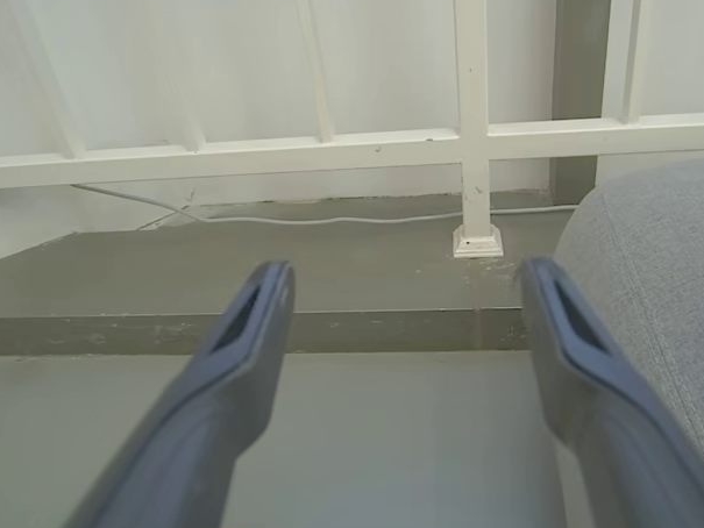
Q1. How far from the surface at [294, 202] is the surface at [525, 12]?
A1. Around 19.8 inches

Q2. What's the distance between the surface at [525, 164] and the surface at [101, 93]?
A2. Around 29.7 inches

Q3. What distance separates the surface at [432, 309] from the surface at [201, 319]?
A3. Around 12.3 inches

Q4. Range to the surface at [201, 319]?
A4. Around 31.4 inches

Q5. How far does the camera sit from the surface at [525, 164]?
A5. Around 38.2 inches

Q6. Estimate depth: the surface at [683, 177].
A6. Around 16.3 inches

